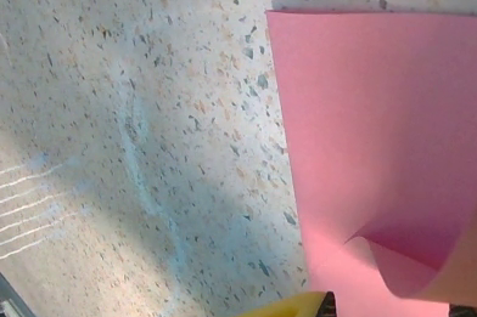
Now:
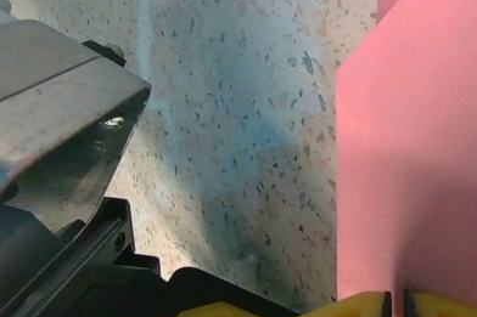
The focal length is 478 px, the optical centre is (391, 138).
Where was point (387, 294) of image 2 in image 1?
on the gripper
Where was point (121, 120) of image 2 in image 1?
moved
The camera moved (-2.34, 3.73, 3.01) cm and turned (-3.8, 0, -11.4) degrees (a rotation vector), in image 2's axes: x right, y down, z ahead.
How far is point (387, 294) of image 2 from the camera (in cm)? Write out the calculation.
Match in image 1: it moves with the camera, so can't triangulate
Depth by eye: about 8.9 cm
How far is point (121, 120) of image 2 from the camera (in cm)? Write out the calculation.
Match in image 1: it moved, so can't triangulate
Depth by eye: about 8.8 cm
